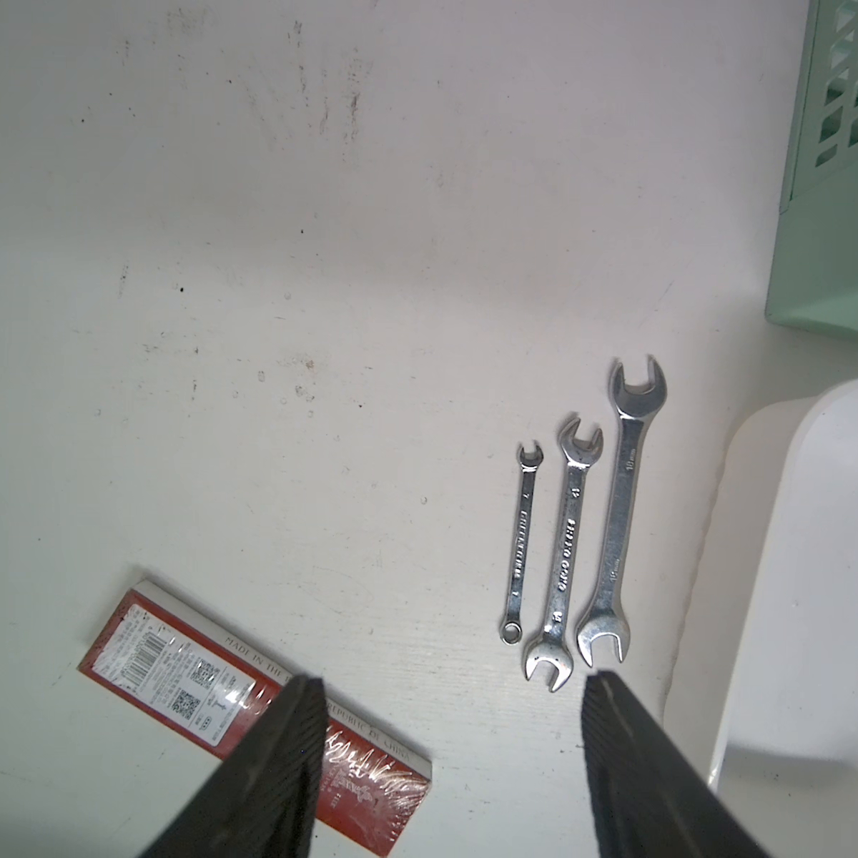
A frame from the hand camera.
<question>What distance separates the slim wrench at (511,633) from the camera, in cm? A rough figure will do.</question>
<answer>29</answer>
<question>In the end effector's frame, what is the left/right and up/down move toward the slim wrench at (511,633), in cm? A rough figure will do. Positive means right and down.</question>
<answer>3, 15</answer>
